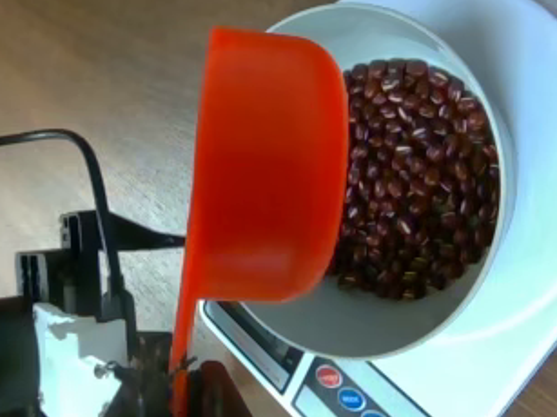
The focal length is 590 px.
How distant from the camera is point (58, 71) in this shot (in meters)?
0.45

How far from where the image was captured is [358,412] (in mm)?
284

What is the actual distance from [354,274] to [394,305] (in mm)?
19

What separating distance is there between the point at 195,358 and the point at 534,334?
0.21 meters

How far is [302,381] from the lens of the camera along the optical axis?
305 millimetres

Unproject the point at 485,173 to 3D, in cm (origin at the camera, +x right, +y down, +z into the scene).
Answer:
(6.9, -1.2, 21.2)

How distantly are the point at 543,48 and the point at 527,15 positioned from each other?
0.01 meters

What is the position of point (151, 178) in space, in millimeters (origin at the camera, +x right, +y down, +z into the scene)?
(-86, -20, 390)

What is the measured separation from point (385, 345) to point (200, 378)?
12.6 centimetres

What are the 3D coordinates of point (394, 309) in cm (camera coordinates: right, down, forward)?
(4.2, 3.7, 23.1)

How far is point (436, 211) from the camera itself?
8.68 inches

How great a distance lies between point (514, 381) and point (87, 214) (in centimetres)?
20.4

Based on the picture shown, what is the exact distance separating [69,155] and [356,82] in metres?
0.29

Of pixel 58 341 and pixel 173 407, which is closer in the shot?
pixel 173 407

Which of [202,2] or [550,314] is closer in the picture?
[550,314]

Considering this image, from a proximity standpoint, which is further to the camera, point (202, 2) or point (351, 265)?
point (202, 2)

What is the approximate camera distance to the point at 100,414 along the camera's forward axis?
24.4 cm

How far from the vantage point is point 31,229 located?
493 millimetres

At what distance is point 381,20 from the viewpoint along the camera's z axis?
0.653ft

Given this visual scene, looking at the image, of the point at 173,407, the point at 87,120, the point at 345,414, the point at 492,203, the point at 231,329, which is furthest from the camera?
the point at 87,120

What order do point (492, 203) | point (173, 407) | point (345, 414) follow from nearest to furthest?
1. point (173, 407)
2. point (492, 203)
3. point (345, 414)

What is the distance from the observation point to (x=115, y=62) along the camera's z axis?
40.8 centimetres

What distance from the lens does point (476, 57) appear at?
217mm
